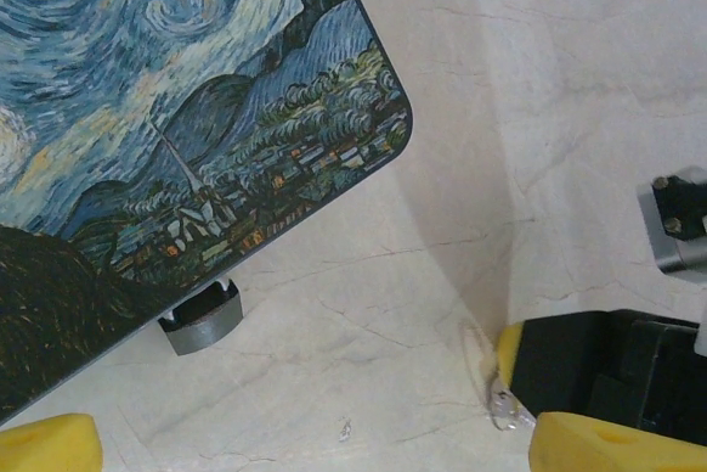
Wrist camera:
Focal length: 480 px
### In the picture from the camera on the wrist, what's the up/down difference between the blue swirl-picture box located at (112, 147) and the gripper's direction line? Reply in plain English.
Moving 0.045 m up aligns it.

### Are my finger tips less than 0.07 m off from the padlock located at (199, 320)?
No

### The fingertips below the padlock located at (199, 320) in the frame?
Yes.

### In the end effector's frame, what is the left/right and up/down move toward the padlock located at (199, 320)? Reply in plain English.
You'd move 0.042 m left and 0.026 m down.

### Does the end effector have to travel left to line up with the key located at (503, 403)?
No

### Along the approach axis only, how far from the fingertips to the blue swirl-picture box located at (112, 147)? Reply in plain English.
0.053 m from the fingertips.

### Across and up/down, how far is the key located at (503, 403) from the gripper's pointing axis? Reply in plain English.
Move 0.111 m right and 0.124 m down.

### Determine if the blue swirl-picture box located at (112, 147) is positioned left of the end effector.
Yes

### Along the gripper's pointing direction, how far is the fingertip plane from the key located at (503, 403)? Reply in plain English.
0.143 m from the fingertips.

